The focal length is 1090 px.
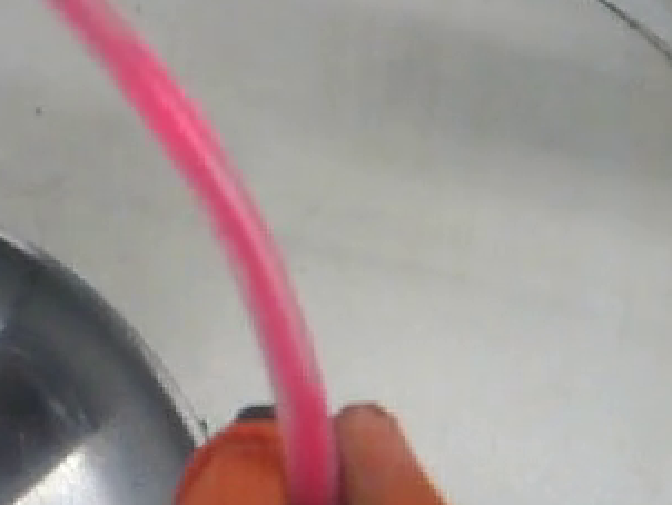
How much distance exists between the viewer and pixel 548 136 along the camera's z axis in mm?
366

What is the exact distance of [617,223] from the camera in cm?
36.0

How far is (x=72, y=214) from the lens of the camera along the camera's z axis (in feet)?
1.032

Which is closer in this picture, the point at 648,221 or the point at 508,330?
the point at 508,330

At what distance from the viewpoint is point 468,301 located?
0.336m

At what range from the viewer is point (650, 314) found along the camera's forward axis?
35.1 centimetres

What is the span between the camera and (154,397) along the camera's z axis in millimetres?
290

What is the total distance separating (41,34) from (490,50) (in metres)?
0.150

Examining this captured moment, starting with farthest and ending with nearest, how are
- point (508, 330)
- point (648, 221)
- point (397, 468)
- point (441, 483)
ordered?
1. point (648, 221)
2. point (508, 330)
3. point (441, 483)
4. point (397, 468)

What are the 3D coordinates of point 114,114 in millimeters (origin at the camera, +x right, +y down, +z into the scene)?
(-67, -42, 329)

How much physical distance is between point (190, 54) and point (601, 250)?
14.6 centimetres

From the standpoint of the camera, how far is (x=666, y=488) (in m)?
0.331

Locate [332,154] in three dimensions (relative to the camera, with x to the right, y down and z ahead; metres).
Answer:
(-0.001, -0.031, 0.343)

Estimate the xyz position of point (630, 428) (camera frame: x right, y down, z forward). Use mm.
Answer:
(88, 52, 335)

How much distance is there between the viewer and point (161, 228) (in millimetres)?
320

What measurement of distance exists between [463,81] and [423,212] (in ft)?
0.172

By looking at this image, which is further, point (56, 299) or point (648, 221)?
point (648, 221)

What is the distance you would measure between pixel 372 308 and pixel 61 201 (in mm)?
97

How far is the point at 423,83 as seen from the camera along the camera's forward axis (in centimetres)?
36.2

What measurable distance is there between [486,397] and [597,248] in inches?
2.59

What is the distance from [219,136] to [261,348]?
0.068m

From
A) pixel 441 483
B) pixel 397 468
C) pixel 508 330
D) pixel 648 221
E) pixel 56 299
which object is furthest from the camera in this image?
pixel 648 221

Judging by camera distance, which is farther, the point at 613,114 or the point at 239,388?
the point at 613,114
